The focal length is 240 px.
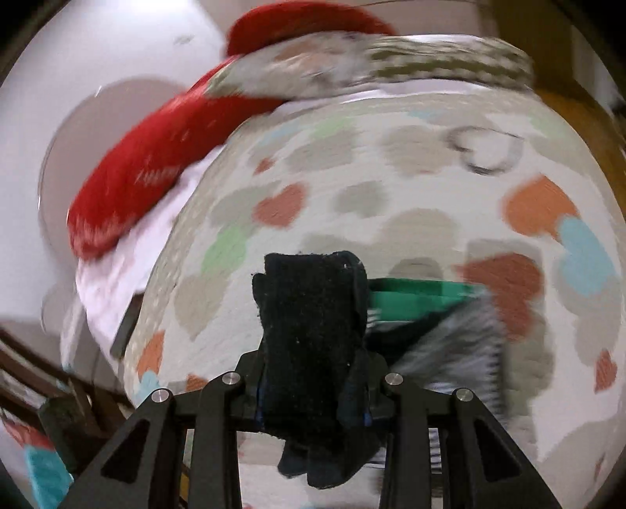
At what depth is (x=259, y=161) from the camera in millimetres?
433

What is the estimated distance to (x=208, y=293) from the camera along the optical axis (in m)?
0.323

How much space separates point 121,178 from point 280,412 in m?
0.791

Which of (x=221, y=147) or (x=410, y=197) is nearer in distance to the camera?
(x=410, y=197)

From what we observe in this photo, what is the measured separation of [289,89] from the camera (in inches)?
19.27

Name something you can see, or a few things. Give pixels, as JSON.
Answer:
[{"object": "pants", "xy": [313, 320]}]

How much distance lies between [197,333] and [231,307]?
0.067 metres

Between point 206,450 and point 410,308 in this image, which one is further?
point 410,308

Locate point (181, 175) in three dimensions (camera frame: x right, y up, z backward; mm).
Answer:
(-388, 288, -618)

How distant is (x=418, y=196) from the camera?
0.250 metres

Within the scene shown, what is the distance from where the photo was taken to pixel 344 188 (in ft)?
0.999

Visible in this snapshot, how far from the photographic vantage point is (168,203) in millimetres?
586

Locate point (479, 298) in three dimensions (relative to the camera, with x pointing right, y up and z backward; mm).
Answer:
(127, -21, -146)

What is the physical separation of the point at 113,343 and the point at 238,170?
0.479 m

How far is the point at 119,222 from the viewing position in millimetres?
610

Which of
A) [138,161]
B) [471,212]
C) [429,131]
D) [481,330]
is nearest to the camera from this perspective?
[481,330]

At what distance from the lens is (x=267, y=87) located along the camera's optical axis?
49.4cm

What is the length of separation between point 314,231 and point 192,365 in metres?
0.235
